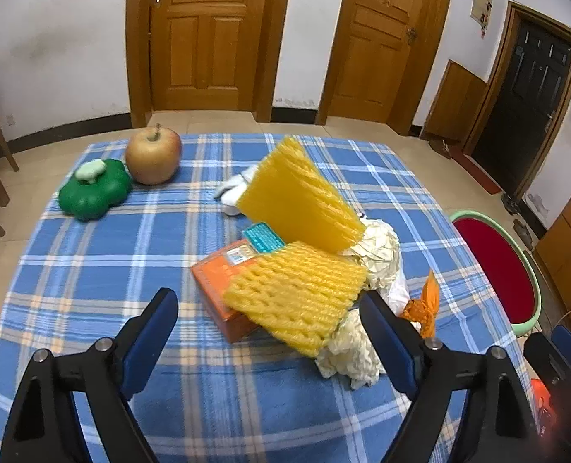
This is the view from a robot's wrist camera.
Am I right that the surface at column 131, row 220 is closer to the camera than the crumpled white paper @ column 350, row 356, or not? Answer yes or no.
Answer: No
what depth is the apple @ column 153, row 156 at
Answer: The apple @ column 153, row 156 appears at a camera distance of 23.2 cm.
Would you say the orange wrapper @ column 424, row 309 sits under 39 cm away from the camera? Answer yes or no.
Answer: Yes
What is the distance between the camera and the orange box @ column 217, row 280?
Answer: The range from the camera to the orange box @ column 217, row 280 is 14.6 cm.
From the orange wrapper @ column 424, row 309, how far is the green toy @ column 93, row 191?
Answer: Taking depth into account, the orange wrapper @ column 424, row 309 and the green toy @ column 93, row 191 are 32.1 cm apart.
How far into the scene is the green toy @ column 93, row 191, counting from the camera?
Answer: In this image, the depth of the green toy @ column 93, row 191 is roughly 20.8 cm.
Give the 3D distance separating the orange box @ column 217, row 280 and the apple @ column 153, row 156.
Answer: The straight-line distance between the orange box @ column 217, row 280 and the apple @ column 153, row 156 is 16.9 cm.
